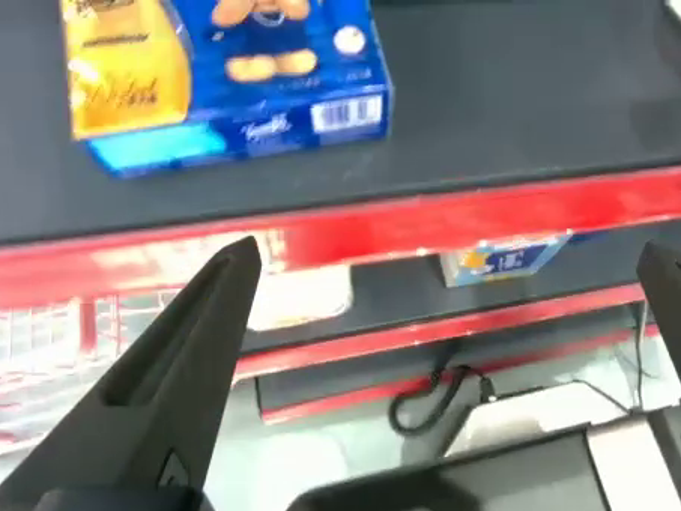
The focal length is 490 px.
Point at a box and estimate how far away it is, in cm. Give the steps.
Pixel: (214, 80)
Endpoints: (69, 88), (390, 88)
Size in pixels = 390 - 69 = 321 px
Actual size: about 15.8 cm
Distance from the camera = focal length * actual size / size in pixels = 490 * 15.8 / 321 = 24.1 cm
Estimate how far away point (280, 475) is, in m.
1.15
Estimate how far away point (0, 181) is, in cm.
27.3
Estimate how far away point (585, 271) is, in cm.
75.7
